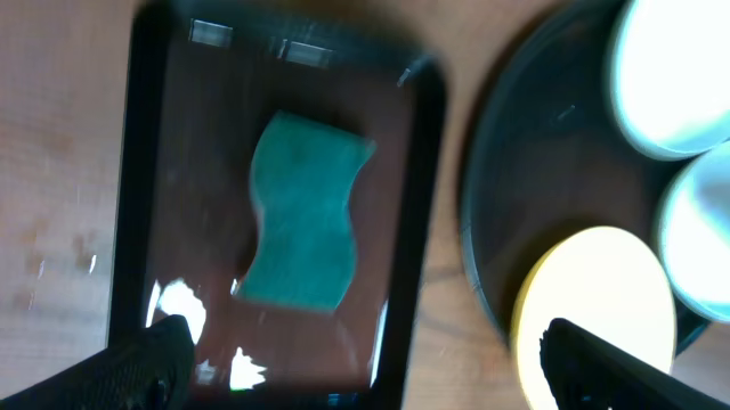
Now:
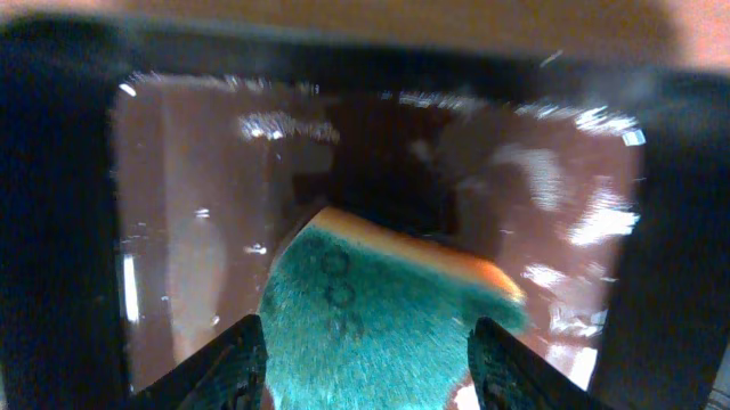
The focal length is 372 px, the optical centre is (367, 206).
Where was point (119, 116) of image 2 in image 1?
[164, 62]
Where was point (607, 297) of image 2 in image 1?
[400, 165]
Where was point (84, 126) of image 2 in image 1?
[154, 62]
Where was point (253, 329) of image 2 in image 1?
on the gripper
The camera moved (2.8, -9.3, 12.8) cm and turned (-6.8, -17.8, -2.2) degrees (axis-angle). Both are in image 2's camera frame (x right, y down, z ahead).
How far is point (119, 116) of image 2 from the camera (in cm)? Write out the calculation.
Match in image 1: (164, 62)
Lens distortion: small
Corrected for the turn = (164, 62) rotated by (6.8, 17.8, 2.2) degrees = (295, 22)
Shift in x = 295 - 119 = 176 px
Pixels from centre = 295 - 367 = -72 px
Depth = (focal length * move right - pixels from centre * move ahead) / shift = (372 * 2.8 - (-72) * 12.8) / 176 = (1041.6 - (-921.6)) / 176 = 1963.2 / 176 = 11.2 cm
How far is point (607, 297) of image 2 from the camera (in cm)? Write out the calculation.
Match in image 1: (400, 165)
Lens distortion: small
Corrected for the turn = (400, 165) rotated by (6.8, 17.8, 2.2) degrees = (529, 118)
Shift in y = 118 - 297 = -179 px
Pixels from centre = 118 - 206 = -88 px
Depth = (focal length * move down - pixels from centre * move ahead) / shift = (372 * (-9.3) - (-88) * 12.8) / (-179) = (-3459.6 - (-1126.4)) / (-179) = -2333.2 / (-179) = 13.0 cm
